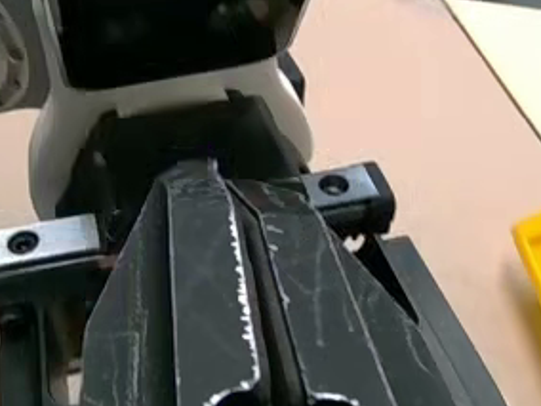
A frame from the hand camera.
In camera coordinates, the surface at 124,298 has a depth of three inches.
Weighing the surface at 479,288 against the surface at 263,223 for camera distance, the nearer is the surface at 263,223.
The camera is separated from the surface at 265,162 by six inches.
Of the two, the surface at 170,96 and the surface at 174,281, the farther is the surface at 170,96.
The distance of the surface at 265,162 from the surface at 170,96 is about one inch.
